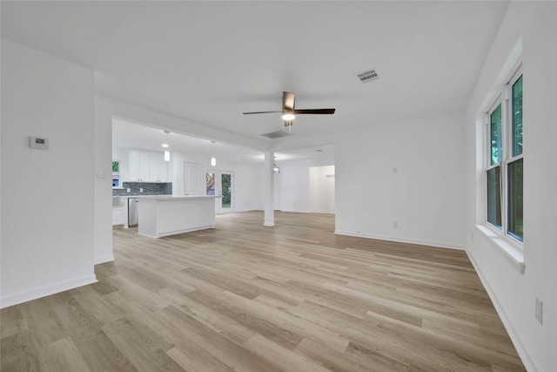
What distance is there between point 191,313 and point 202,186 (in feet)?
25.5

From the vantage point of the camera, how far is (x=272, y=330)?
5.77 feet

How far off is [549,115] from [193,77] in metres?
3.24

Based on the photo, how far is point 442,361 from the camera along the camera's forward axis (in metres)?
1.44

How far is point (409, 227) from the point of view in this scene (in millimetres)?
4656

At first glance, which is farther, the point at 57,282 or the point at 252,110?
the point at 252,110

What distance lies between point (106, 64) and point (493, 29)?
3.96m

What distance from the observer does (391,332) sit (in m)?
1.73

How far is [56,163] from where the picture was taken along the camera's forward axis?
246 cm

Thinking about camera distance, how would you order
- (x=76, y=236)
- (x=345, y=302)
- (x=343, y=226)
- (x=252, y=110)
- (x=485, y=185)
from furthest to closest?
(x=343, y=226) → (x=252, y=110) → (x=485, y=185) → (x=76, y=236) → (x=345, y=302)

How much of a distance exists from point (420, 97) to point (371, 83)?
1.09 meters

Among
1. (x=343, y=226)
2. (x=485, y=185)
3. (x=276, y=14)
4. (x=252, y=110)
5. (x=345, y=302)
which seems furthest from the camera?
(x=343, y=226)

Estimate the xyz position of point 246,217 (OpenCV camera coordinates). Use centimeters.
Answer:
(-128, 127, 907)

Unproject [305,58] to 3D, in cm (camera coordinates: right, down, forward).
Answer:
(30, -140, 246)

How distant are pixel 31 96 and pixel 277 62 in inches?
102

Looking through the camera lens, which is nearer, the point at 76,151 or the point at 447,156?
the point at 76,151

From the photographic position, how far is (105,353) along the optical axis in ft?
5.01

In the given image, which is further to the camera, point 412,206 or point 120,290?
point 412,206

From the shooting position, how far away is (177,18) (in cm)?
191

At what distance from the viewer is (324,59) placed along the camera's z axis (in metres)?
2.48

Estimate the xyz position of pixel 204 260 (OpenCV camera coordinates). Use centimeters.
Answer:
(-117, 116, 353)

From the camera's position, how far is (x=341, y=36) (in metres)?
2.10

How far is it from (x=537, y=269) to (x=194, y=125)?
5.20 meters
